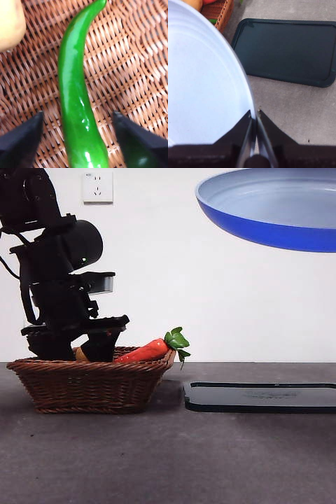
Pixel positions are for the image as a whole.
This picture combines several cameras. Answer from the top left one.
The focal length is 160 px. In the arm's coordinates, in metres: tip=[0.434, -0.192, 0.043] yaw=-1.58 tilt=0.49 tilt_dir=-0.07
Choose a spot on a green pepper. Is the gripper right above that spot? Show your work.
Green pepper: pixel (76, 101)
Where the gripper would land: (78, 116)
Offset right in the image ≈ -0.002 m
Offset up in the image ≈ 0.012 m
Image right, in the arm's axes = (cos(yaw), sin(yaw)) = (cos(-1.58), sin(-1.58)) = (-0.009, -1.000)
Image up, in the arm's axes = (-sin(yaw), cos(yaw)) = (1.000, -0.009)
Move = offset right × image right + offset up × image up = -0.002 × (-0.009, -1.000) + 0.012 × (1.000, -0.009) = (0.012, 0.002) m
Target = tip + move = (0.434, -0.192) + (0.012, 0.002) = (0.446, -0.190) m
Distance to move = √(0.012² + 0.002²) = 0.012 m
Lined up (within 0.02 m)? 0.012 < 0.02, so yes
